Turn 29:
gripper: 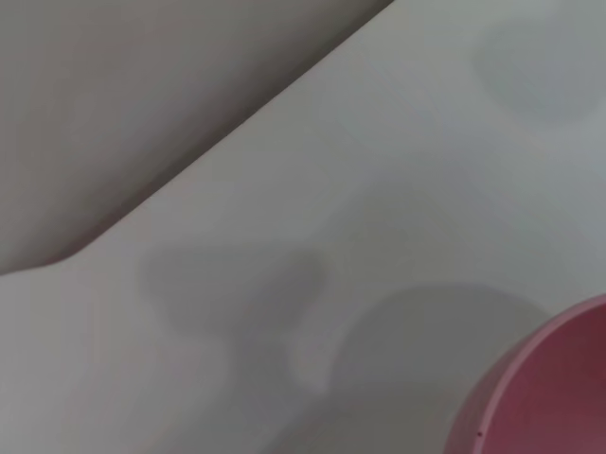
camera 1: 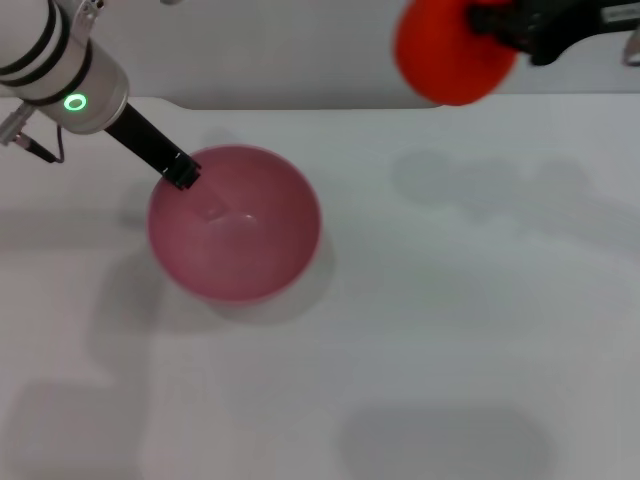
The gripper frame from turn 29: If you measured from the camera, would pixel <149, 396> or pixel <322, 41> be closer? Pixel <149, 396> is closer to the camera.
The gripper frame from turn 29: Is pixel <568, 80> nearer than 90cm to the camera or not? yes
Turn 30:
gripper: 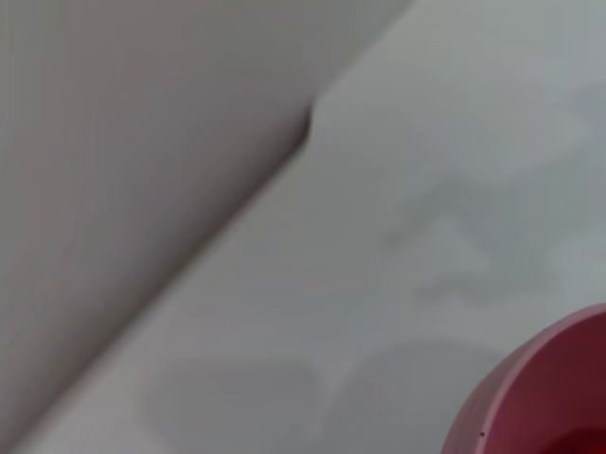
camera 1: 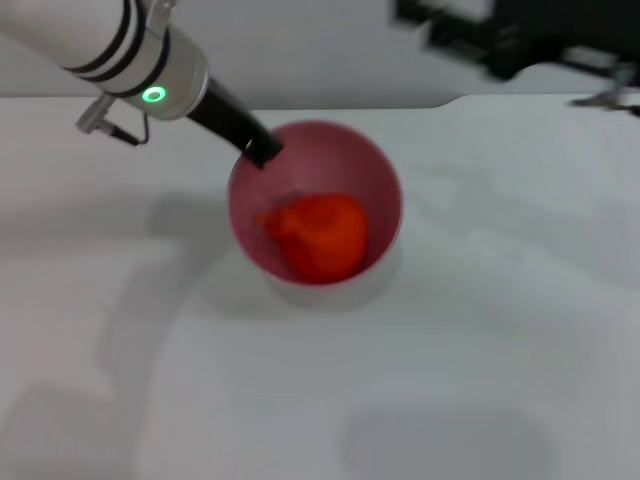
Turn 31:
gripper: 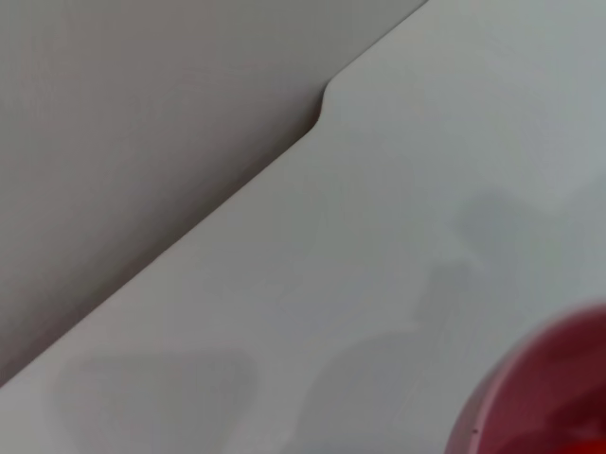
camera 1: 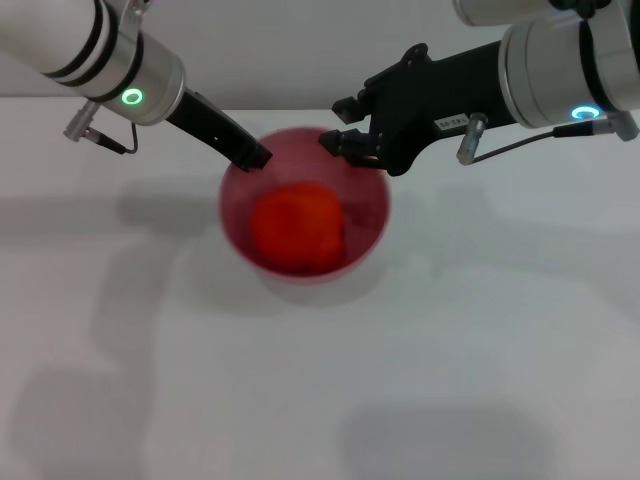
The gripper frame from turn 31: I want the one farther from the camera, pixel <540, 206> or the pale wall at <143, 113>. It would be pixel <540, 206>.
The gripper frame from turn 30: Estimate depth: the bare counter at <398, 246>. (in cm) The camera is 38.8cm from the bare counter at <398, 246>.
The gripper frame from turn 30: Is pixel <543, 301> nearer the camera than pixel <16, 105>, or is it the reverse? Pixel <16, 105> sits closer.
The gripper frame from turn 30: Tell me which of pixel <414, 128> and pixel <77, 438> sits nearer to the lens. Pixel <77, 438> is the nearer one.
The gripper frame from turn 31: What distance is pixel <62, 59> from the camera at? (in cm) I'd say 25.9cm.
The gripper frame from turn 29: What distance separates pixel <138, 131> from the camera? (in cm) Estimated at 35.5cm.
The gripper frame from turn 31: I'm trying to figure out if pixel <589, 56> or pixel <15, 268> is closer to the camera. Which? Pixel <15, 268> is the nearer one.
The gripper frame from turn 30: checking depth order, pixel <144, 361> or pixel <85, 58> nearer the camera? That would be pixel <85, 58>.
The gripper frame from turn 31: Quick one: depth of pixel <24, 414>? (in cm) Looks like 30.6cm.
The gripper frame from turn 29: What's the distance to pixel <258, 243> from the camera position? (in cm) About 34.2cm.
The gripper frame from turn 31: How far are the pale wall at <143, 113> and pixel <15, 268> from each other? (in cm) It's about 10.7cm.
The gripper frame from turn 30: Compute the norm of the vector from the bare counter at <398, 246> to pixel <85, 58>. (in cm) Roughly 22.1cm in a straight line.
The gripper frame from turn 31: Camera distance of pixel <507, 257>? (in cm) I'd say 36.8cm.
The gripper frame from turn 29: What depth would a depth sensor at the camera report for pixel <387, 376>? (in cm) 30.6cm.
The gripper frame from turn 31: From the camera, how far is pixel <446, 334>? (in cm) Somewhere near 33.7cm.
